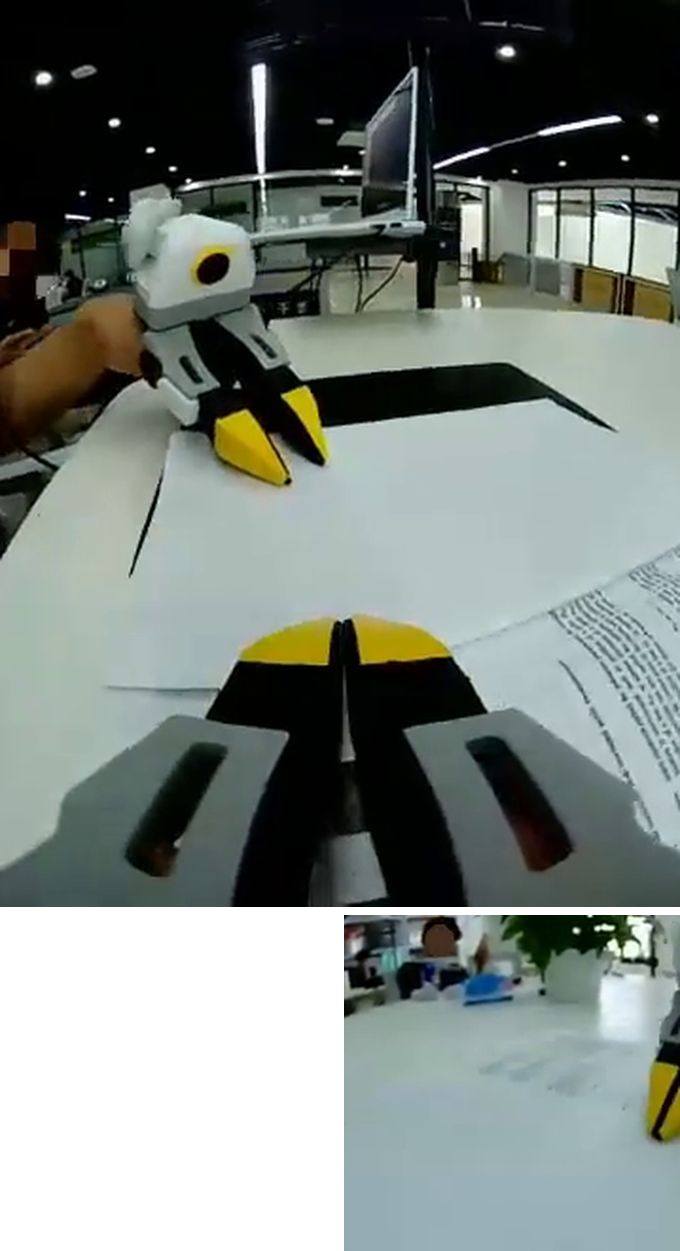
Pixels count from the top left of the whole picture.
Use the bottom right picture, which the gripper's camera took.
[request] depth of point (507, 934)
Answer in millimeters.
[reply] 723 mm.
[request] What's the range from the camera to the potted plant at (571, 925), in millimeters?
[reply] 673 mm.
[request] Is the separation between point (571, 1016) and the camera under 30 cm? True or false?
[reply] False.
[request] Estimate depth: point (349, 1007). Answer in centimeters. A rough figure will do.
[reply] 314 cm.
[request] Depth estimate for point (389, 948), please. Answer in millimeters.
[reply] 4032 mm.
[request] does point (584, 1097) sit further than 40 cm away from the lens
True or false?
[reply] False.
